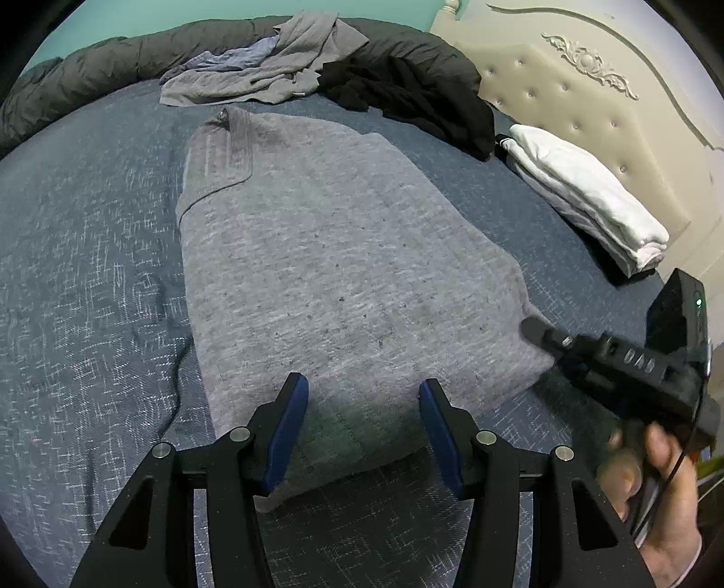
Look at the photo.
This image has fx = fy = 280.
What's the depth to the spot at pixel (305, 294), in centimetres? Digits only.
14.9
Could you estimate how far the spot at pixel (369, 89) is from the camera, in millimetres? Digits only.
412
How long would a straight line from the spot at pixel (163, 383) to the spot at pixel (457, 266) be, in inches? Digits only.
8.1
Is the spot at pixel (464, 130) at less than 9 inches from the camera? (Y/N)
N
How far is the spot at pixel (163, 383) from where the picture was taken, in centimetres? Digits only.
12.9
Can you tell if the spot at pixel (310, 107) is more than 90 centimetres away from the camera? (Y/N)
N
